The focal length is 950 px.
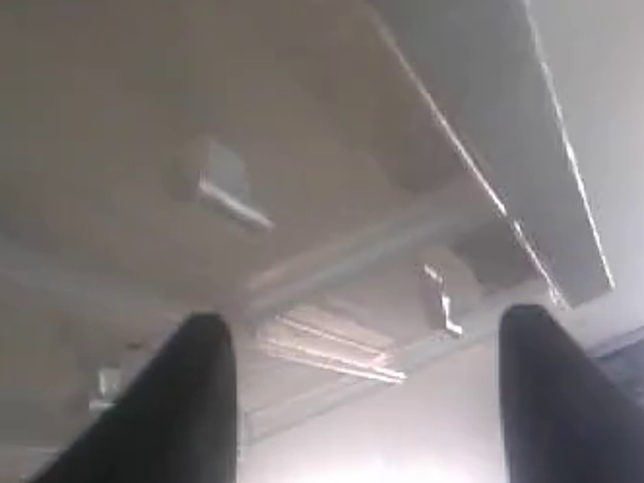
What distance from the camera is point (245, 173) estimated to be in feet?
0.54

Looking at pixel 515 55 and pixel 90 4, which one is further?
pixel 515 55

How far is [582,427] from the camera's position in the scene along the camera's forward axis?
3.64 inches

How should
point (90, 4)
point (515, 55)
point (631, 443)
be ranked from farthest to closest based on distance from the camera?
point (515, 55) > point (90, 4) > point (631, 443)

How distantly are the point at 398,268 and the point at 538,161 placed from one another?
0.214 feet

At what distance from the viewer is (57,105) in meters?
0.13

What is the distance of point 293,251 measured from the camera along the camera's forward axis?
206 mm

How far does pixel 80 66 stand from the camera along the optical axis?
0.12 metres

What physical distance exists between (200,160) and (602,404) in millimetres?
82

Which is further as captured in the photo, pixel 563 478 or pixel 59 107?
pixel 59 107

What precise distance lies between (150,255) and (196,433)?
0.257 feet

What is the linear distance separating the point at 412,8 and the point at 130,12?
35 millimetres

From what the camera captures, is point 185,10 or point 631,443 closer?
point 631,443

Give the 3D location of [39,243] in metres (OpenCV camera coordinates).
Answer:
(-0.047, 0.000, 0.162)

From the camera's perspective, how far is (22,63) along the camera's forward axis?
11.6 centimetres

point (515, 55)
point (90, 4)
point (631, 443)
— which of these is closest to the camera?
point (631, 443)

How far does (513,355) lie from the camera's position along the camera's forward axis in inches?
4.70

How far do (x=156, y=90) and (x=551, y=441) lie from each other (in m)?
0.07

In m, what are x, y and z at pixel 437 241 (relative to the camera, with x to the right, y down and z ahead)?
(0.028, 0.000, 0.231)

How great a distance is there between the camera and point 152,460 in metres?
0.09

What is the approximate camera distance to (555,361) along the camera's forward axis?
0.332 feet

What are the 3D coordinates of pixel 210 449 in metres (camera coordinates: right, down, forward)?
(-0.013, 0.024, 0.116)
